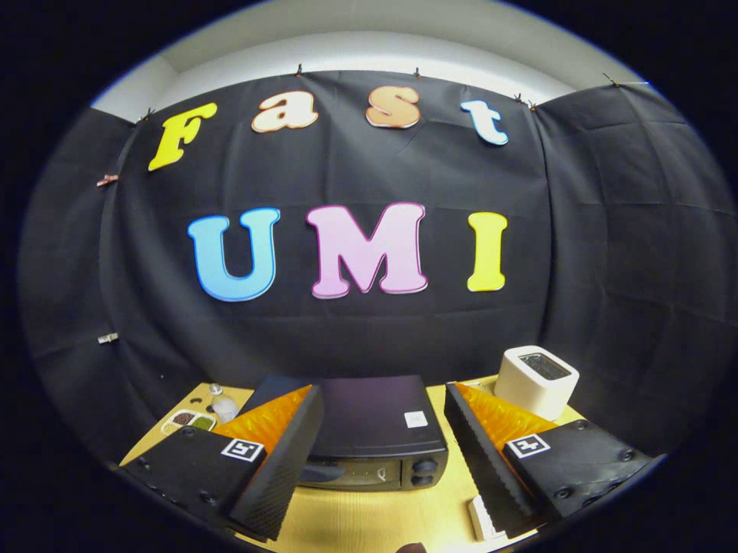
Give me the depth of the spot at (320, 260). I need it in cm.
79.9 cm
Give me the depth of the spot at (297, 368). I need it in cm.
82.0 cm
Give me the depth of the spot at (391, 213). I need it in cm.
80.5 cm
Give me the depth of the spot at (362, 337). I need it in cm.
83.1 cm
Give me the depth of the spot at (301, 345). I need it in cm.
81.7 cm
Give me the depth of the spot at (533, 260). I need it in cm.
88.4 cm
